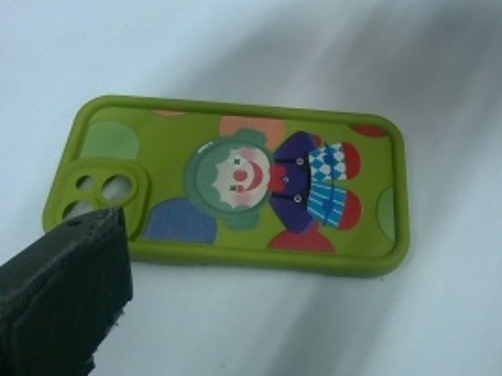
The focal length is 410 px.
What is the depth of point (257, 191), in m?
0.174
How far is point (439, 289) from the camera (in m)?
0.172
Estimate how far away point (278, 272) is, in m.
0.171
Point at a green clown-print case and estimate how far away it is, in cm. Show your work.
Pixel: (250, 186)
Edges: (56, 173), (405, 197)
Apparent size = sqrt((405 - 56)^2 + (197 - 173)^2) = 350 px
Actual size: about 15.0 cm
Depth = focal length * actual size / apparent size = 410 * 15.0 / 350 = 17.6 cm
